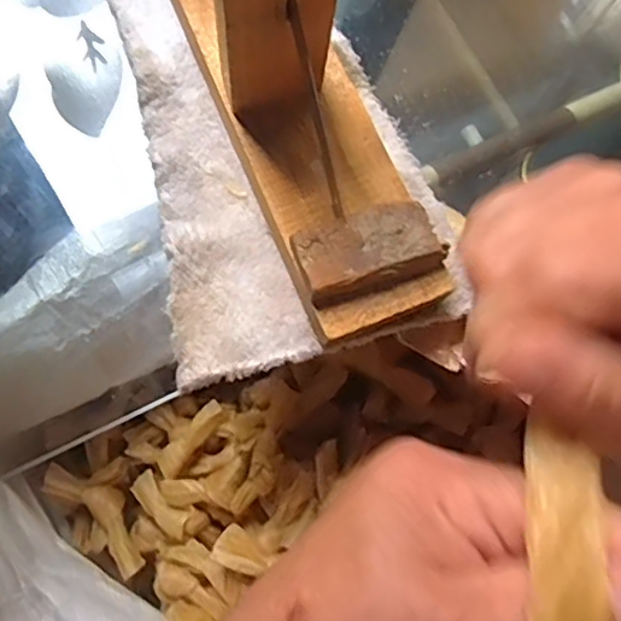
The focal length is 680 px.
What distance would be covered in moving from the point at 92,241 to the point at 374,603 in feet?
0.782

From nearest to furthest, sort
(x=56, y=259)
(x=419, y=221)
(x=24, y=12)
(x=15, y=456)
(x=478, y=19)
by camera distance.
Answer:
(x=419, y=221), (x=24, y=12), (x=56, y=259), (x=15, y=456), (x=478, y=19)

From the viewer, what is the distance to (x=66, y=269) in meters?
0.349

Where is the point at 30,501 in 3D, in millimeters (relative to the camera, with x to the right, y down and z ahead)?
(-175, 117, 431)

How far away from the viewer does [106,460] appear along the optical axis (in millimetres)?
451

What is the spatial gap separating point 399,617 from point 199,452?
10.45 inches

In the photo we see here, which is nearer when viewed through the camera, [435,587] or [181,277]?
[435,587]

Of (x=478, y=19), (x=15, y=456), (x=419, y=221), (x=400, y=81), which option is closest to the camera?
(x=419, y=221)

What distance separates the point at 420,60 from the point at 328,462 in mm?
490

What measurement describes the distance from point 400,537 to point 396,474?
15 millimetres

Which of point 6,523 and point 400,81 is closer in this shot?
point 6,523

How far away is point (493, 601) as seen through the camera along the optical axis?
18.6cm

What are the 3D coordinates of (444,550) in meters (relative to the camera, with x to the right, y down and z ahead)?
(0.033, 0.059, 0.187)

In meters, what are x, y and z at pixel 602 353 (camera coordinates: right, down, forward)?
(0.072, 0.009, 0.182)

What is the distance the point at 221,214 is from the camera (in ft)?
0.982

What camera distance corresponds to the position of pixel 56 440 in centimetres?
44.4

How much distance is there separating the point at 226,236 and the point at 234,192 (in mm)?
23

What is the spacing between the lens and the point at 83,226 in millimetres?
352

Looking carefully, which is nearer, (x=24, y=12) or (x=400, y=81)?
(x=24, y=12)

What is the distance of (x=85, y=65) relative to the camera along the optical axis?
0.311m

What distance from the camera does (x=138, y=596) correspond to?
15.62 inches

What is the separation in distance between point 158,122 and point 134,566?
0.261 metres

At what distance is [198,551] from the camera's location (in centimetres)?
40.4
